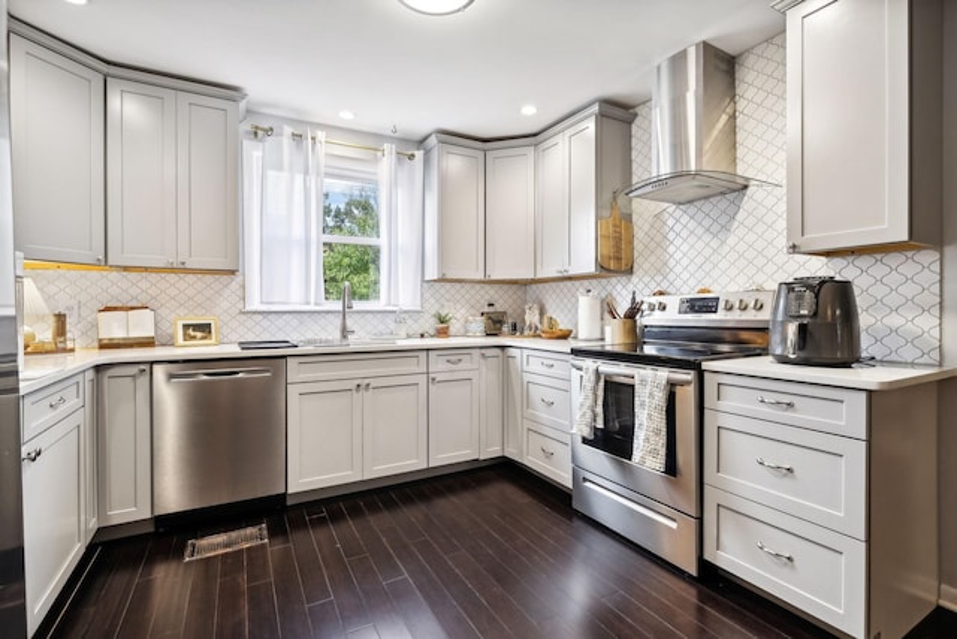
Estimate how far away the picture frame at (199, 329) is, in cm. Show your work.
Edge pixels: (173, 331), (218, 331)
Real size ≈ 28.8 cm
Apparent size = 218 - 173 = 45 px
Focal length ≈ 470 px
Depth = focal length · real size / apparent size = 470 · 28.8 / 45 = 300.8 cm
